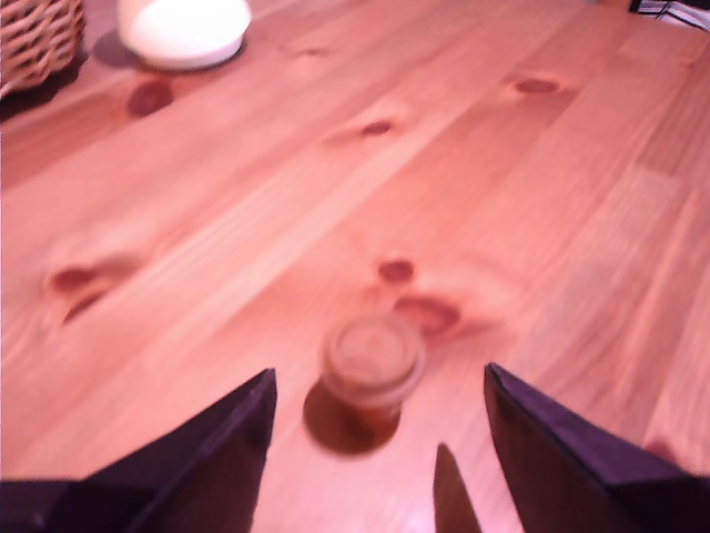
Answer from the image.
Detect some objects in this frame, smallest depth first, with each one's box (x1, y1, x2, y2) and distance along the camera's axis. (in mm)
round wooden knob: [323, 315, 425, 410]; 143 mm
brown wicker basket: [0, 0, 84, 98]; 282 mm

